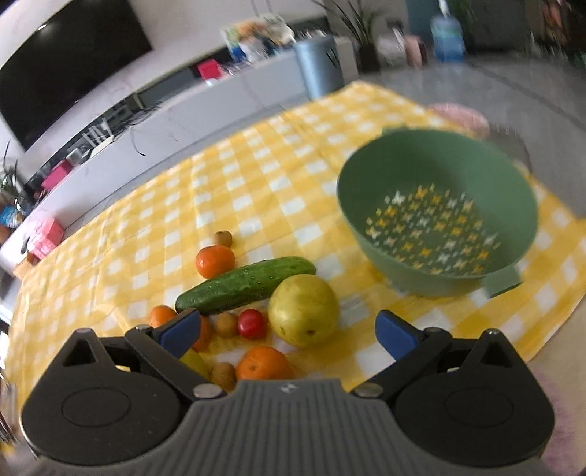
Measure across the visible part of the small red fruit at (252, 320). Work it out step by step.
Actual size: about 2.9 cm
Edges: (252, 309), (252, 339)
Size in pixels = 339 - 309 = 30 px
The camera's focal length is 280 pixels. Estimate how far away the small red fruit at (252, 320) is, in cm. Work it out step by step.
Depth = focal length * actual size / size in pixels = 280 * 2.9 / 30 = 27.1 cm
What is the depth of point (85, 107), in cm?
129.3
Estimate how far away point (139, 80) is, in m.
1.35
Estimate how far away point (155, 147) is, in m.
1.49
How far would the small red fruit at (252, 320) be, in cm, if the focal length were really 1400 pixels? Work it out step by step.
Depth = focal length * actual size / size in pixels = 1400 * 2.9 / 30 = 135.3 cm
